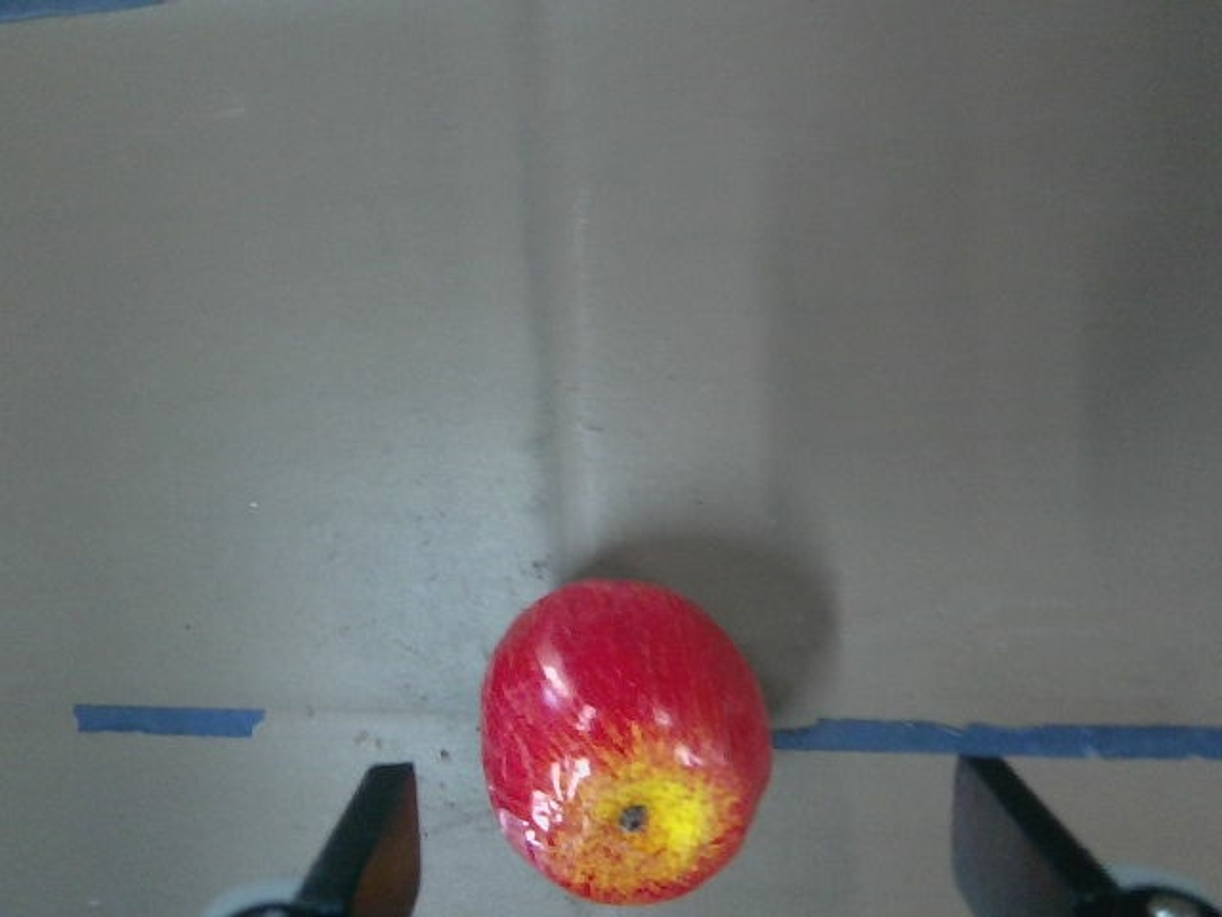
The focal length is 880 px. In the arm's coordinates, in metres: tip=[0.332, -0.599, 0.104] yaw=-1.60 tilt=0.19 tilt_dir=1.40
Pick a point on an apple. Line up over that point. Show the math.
Apple: pixel (625, 717)
Going straight down, the gripper lands at: (707, 687)
Error right in the image ≈ -0.019 m
Error up in the image ≈ -0.006 m
Image right, in the arm's axes = (cos(yaw), sin(yaw)) = (cos(-1.60), sin(-1.60)) = (-0.029, -1.000)
Image up, in the arm's axes = (-sin(yaw), cos(yaw)) = (1.000, -0.029)
Move = error right × image right + error up × image up = -0.019 × (-0.029, -1.000) + (-0.006) × (1.000, -0.029) = (-0.005, 0.019) m
Target = tip + move = (0.332, -0.599) + (-0.005, 0.019) = (0.327, -0.580) m
Length of the move = √((-0.005)² + 0.019²) = 0.01965 m
Already lined up (within 0.02 m)? 0.01965 < 0.02, so yes
